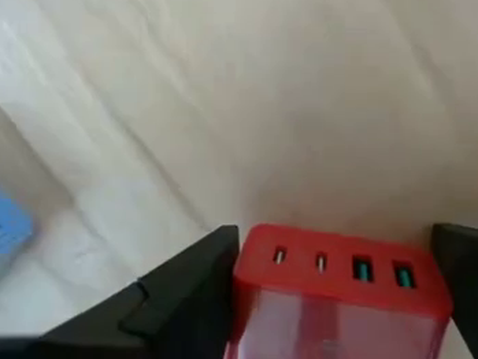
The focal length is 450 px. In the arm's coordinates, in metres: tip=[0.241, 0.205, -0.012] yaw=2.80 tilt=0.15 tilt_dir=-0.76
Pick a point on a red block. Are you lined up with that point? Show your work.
Red block: at (345, 306)
Where the gripper would land: (342, 246)
Gap right in the image ≈ 0.002 m
Gap up in the image ≈ 0.001 m
Image right, in the arm's axes = (cos(yaw), sin(yaw)) = (cos(2.80), sin(2.80)) = (-0.942, 0.335)
Image up, in the arm's axes = (-sin(yaw), cos(yaw)) = (-0.335, -0.942)
Move = gap right × image right + gap up × image up = 0.002 × (-0.942, 0.335) + 0.001 × (-0.335, -0.942) = (-0.002, 0.000) m
Target = tip + move = (0.241, 0.205) + (-0.002, 0.000) = (0.239, 0.205) m
Length of the move = √((-0.002)² + 0.000²) = 0.002 m
Lined up (within 0.02 m)? 0.002 < 0.02, so yes
